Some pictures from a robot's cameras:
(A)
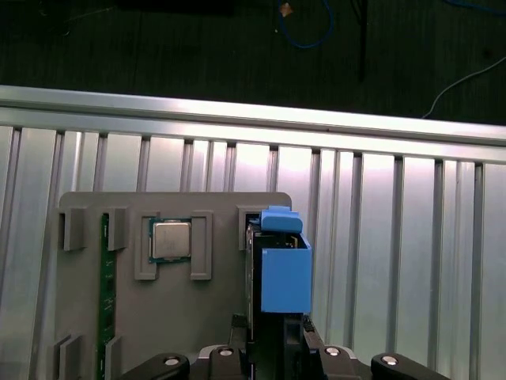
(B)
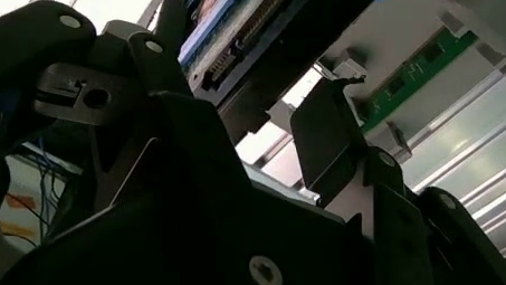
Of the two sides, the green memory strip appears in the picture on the right.
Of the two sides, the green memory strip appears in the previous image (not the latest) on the left.
